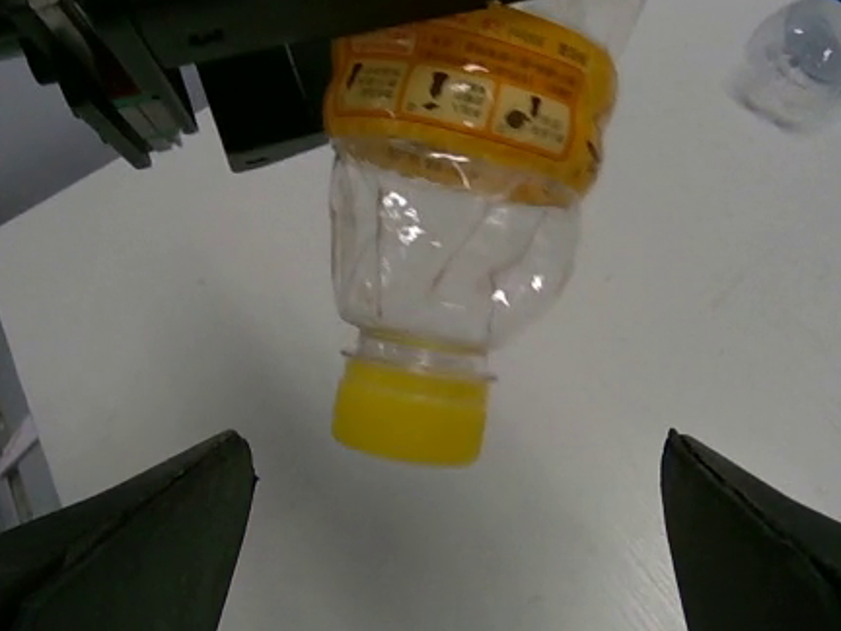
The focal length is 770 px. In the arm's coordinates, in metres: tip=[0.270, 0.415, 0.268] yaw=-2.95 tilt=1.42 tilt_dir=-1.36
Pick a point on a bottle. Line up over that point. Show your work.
Bottle: at (808, 49)
Going straight down, the gripper lands at: (455, 452)
Offset right in the picture ≈ 0.171 m
Offset up in the picture ≈ 0.339 m
Picture right, in the arm's axes = (cos(yaw), sin(yaw)) = (cos(-2.95), sin(-2.95)) = (-0.982, -0.190)
Picture up, in the arm's axes = (-sin(yaw), cos(yaw)) = (0.190, -0.982)
Move = offset right · picture right + offset up · picture up = 0.171 · (-0.982, -0.190) + 0.339 · (0.190, -0.982) = (-0.104, -0.365) m
Target = tip + move = (0.270, 0.415) + (-0.104, -0.365) = (0.166, 0.050) m
Distance to move = √((-0.104)² + (-0.365)²) = 0.380 m
Lined up before the move (within 0.02 m)? 0.380 ≥ 0.02, so no
